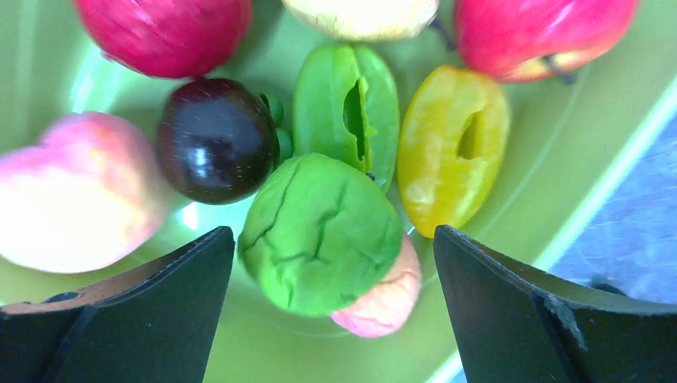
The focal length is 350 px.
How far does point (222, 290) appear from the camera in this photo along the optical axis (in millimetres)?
134

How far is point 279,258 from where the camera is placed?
4.75 inches

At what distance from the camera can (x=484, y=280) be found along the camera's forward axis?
0.326ft

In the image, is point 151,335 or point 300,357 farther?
point 300,357

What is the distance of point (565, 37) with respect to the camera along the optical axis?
0.150 metres

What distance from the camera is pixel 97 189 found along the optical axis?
14.7 cm

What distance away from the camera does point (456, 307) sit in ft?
0.407

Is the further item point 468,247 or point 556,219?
point 556,219

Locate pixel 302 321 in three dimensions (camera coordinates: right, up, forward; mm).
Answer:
(-24, -88, 235)

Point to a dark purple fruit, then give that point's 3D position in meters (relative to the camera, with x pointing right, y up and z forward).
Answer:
(215, 140), at (-0.052, 0.023, 0.148)

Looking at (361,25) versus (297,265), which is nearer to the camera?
(297,265)

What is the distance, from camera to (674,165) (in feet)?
0.803

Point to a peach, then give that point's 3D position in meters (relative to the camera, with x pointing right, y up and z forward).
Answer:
[73,192], at (-0.110, 0.000, 0.142)

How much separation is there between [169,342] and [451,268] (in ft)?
0.315

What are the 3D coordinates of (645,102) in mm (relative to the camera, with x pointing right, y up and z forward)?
(139, 41, 154)

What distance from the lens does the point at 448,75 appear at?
174 mm

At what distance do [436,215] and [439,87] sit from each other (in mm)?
67

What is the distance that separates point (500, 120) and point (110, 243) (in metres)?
0.197

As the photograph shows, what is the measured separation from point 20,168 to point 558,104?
26.2 centimetres
